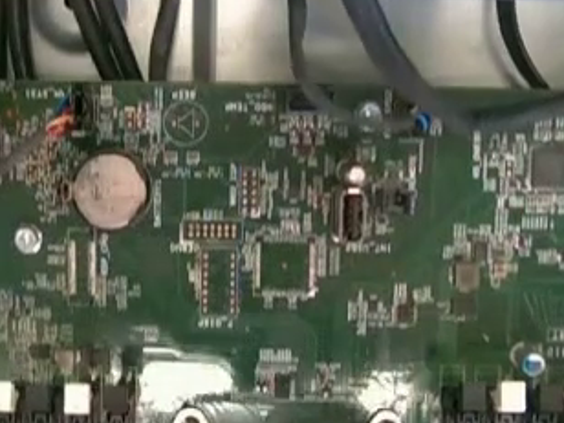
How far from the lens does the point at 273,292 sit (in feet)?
0.684

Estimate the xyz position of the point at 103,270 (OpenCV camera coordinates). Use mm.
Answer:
(-51, 17, 204)

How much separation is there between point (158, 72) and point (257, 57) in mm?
30

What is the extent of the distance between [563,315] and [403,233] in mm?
52

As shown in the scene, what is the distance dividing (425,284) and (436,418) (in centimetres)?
4.0

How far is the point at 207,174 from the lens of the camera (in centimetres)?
20.5

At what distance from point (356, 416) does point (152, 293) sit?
0.069m

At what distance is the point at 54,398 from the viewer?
191mm

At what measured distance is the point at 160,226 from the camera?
0.205 meters

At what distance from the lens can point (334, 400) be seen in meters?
0.212

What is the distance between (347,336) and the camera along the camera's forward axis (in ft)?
0.692

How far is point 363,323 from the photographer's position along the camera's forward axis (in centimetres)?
21.1

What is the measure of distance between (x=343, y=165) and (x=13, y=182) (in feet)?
0.306

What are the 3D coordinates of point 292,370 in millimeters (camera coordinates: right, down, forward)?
(3, 46, 210)

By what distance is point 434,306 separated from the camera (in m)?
0.212

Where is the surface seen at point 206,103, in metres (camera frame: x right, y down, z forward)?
(-0.022, -0.030, 0.203)

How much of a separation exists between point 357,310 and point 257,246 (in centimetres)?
3.4

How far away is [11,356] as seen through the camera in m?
0.204
